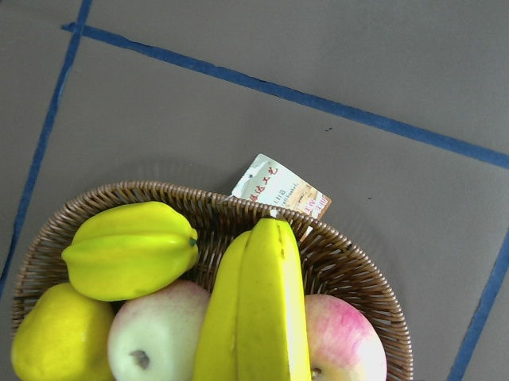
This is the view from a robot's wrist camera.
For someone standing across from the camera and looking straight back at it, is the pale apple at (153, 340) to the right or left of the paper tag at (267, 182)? right
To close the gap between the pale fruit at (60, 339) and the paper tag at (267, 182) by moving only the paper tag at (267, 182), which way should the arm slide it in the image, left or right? left
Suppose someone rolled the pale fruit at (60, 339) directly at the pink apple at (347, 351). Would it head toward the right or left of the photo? right
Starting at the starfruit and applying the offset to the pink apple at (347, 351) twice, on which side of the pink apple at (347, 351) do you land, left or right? right
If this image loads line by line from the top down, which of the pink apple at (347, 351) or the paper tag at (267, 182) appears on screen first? the paper tag
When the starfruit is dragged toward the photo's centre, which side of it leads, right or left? right
